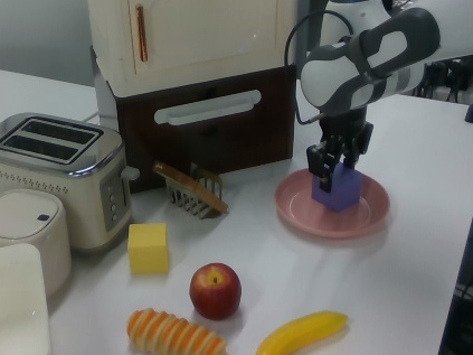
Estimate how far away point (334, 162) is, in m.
1.164
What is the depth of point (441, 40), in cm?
78.1
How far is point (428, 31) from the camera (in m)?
0.783
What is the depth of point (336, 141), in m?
1.150
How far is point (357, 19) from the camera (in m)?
1.002
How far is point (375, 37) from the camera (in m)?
0.848
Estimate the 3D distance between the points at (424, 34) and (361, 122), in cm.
35.2
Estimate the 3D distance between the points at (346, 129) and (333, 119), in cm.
2.7
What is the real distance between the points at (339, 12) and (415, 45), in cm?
23.1
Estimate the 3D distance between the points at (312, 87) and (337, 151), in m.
0.236
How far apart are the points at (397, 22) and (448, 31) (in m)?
0.061
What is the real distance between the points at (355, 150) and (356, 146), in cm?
0.9
